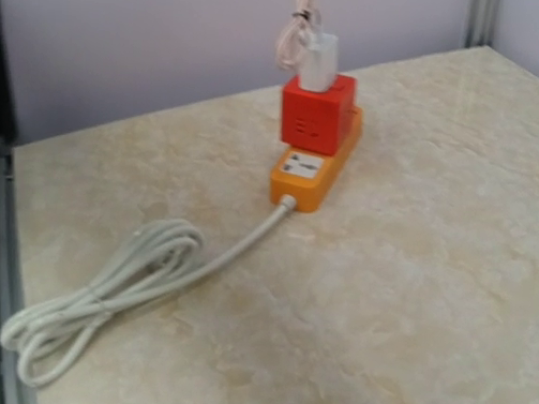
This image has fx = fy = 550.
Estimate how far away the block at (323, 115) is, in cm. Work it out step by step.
Real size ≈ 7.2 cm
Edge pixels: (282, 114), (353, 116)
Size in pixels = √((353 - 282)² + (116 - 114)²) = 71 px
Depth = focal length · real size / size in pixels = 550 · 7.2 / 71 = 55.8 cm
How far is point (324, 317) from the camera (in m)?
0.418
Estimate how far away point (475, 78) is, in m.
0.743
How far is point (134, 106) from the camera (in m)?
0.684
